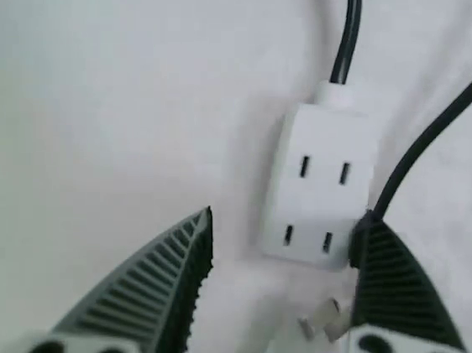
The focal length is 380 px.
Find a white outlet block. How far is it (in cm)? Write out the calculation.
Location: (322, 189)
Edges: (301, 261), (338, 111)
Span in the image = √((338 - 301)² + (261 - 111)²) = 154 px
Physical span ≈ 5.3 cm
Distance = focal length · physical span / span in the image = 380 · 5.3 / 154 = 13.1 cm
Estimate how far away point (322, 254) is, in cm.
13.0
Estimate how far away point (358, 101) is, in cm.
13.3
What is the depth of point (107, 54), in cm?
14.2
